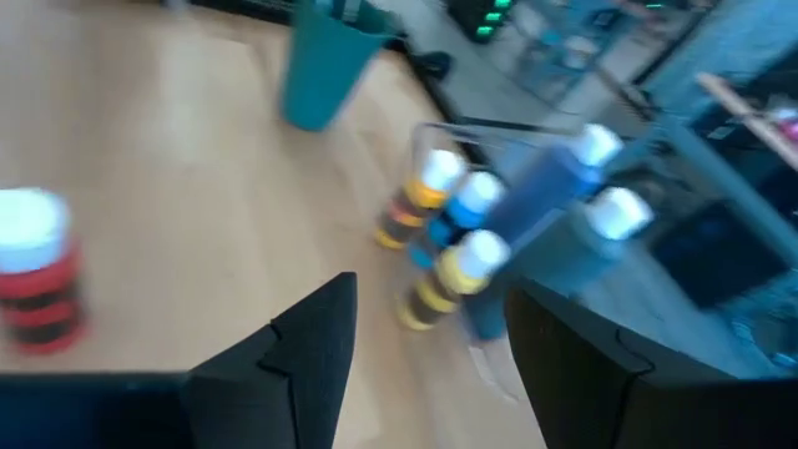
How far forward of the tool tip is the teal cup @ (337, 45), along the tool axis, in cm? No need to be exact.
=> About 27 cm, forward only.
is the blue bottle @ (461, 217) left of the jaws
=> no
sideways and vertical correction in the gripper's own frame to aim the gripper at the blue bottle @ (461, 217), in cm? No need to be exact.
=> Move the gripper 4 cm right and 5 cm down.
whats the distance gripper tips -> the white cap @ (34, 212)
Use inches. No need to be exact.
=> About 6 in.
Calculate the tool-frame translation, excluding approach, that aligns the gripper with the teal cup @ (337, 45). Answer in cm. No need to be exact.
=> The alignment correction needed for the teal cup @ (337, 45) in the gripper's frame is 6 cm left and 7 cm up.
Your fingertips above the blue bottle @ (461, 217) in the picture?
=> No.
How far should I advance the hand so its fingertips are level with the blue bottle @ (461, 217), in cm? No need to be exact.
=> Something like 21 cm.
